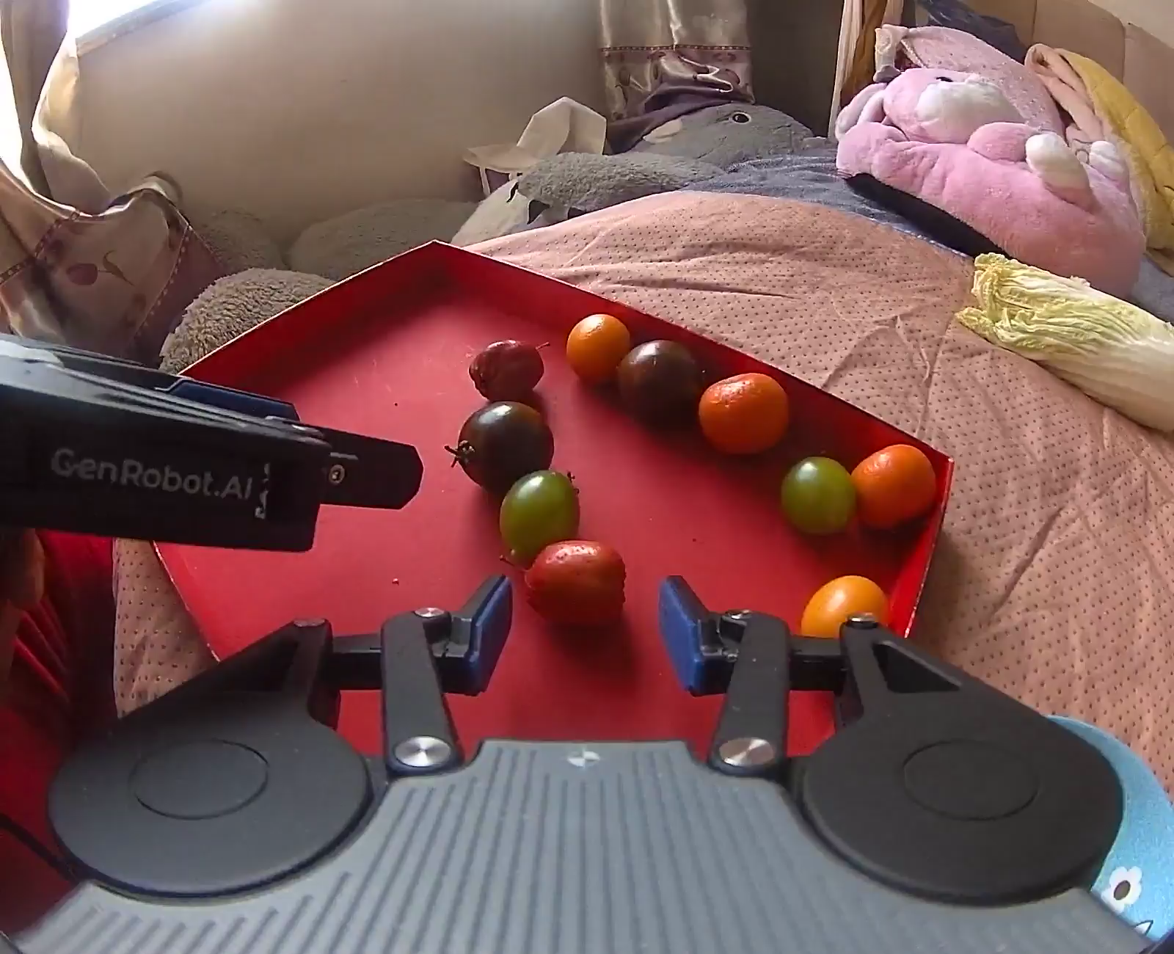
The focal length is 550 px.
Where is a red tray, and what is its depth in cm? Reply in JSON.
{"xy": [373, 356], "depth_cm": 29.5}
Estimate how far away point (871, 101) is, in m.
0.498
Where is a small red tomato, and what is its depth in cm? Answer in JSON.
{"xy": [577, 577], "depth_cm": 16.3}
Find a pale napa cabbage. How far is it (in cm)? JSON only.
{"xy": [1045, 306], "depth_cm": 26.9}
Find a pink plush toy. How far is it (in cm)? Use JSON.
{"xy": [939, 137], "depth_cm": 40.6}
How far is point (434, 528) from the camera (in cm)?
21.3
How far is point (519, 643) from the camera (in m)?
0.179
